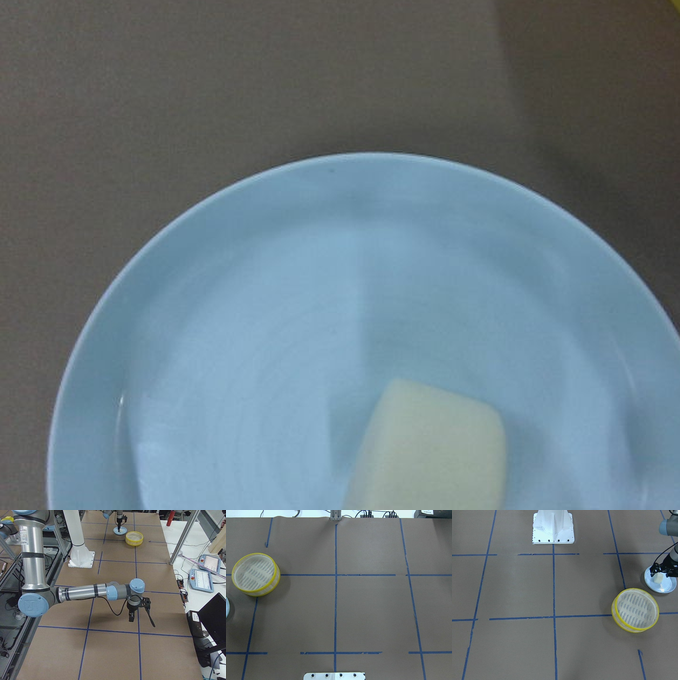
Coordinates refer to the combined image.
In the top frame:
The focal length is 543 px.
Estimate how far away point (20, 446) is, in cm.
17.7
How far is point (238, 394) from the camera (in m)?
0.168
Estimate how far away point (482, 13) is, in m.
0.170
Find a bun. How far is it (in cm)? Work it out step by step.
Position in the image: (434, 445)
Edges: (362, 444), (506, 444)
Size in pixels = 506 − 362 = 144 px
Physical size ≈ 3.9 cm
Distance = focal length × physical size ÷ size in pixels = 543 × 3.9 ÷ 144 = 14.7 cm
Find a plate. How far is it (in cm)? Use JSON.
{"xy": [293, 276], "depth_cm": 16.8}
